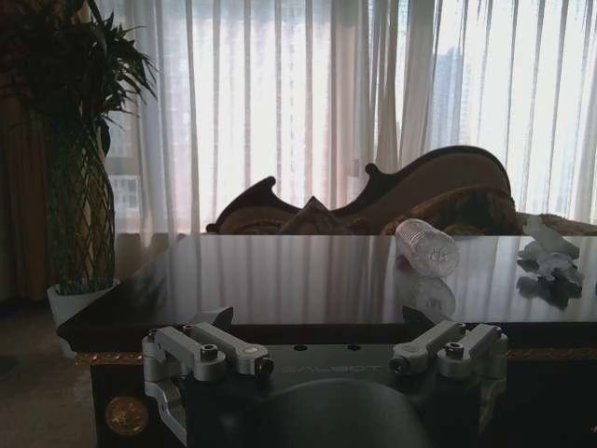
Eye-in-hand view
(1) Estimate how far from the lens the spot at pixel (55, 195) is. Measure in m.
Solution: 1.717 m
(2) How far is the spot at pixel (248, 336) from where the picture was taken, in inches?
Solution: 12.1 in
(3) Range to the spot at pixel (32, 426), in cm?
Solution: 132.2 cm
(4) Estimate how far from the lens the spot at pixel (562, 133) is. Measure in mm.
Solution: 2631 mm
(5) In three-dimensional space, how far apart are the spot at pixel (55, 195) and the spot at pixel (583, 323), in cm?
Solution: 198.9 cm
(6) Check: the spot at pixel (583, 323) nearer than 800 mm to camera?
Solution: yep
